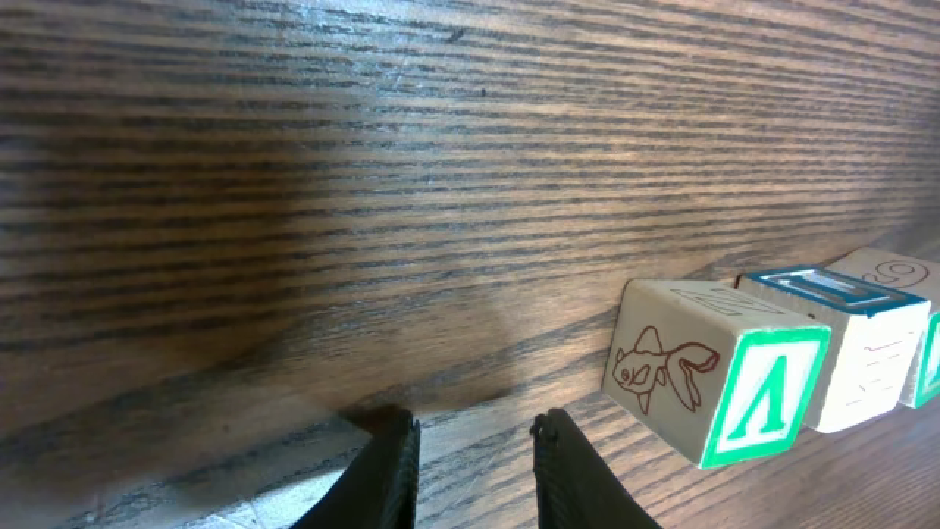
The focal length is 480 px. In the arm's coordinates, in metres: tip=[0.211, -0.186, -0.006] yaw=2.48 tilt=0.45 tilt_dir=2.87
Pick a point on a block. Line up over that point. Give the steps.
Block: pixel (720, 388)
Spot straight below the gripper: (452, 413)
Gap right in the image ≈ 0.042 m
Gap up in the image ≈ 0.013 m
Image right, in the arm's axes = (cos(yaw), sin(yaw)) = (cos(2.48), sin(2.48)) = (-0.789, 0.614)
Image up, in the arm's axes = (-sin(yaw), cos(yaw)) = (-0.614, -0.789)
Move = gap right × image right + gap up × image up = 0.042 × (-0.789, 0.614) + 0.013 × (-0.614, -0.789) = (-0.041, 0.016) m
New position = tip + move = (0.211, -0.186) + (-0.041, 0.016) = (0.170, -0.170) m
Distance to move = √((-0.041)² + 0.016²) = 0.044 m
Already lined up (within 0.02 m)? 0.044 ≥ 0.02, so no
